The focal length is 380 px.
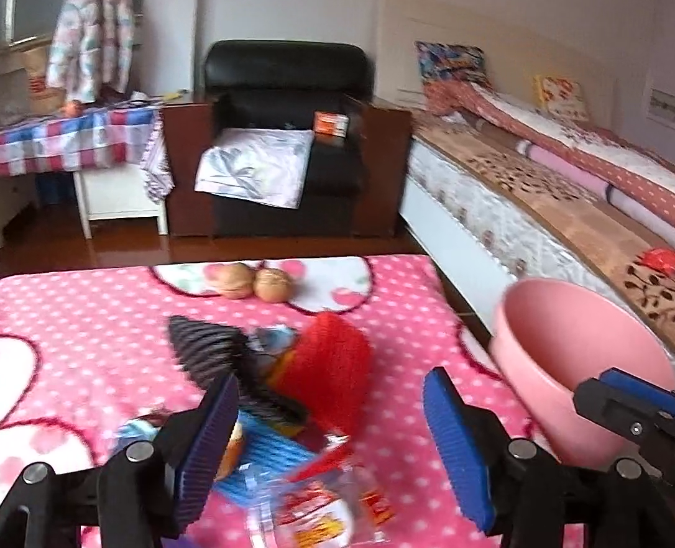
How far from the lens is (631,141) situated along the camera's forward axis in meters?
2.245

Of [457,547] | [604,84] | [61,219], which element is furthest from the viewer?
[604,84]

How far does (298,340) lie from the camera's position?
0.284 m

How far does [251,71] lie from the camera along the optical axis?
5.231 feet

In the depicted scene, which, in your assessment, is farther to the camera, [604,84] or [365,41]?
[604,84]

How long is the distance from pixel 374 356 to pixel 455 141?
1098mm

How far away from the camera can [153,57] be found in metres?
1.535

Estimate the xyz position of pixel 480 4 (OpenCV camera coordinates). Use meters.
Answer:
(0.818, -1.534, 1.672)

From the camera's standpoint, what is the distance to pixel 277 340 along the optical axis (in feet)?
0.953

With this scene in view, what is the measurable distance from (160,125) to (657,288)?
1475 mm

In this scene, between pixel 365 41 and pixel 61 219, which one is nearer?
pixel 61 219

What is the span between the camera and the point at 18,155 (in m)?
1.083

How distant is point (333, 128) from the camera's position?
5.331 feet

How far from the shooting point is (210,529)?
0.183m

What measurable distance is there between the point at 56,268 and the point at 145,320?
1.271 m

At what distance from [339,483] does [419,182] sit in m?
1.316

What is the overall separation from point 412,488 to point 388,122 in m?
1.317

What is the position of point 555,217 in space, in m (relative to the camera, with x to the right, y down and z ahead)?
(0.472, -0.123, 0.730)

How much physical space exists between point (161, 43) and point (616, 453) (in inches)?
84.15

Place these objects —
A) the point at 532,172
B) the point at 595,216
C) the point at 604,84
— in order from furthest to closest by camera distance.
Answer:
the point at 604,84 > the point at 532,172 > the point at 595,216

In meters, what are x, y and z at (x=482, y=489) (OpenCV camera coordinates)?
(0.031, 0.046, 0.068)

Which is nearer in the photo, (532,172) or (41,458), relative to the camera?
(41,458)

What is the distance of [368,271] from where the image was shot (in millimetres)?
432
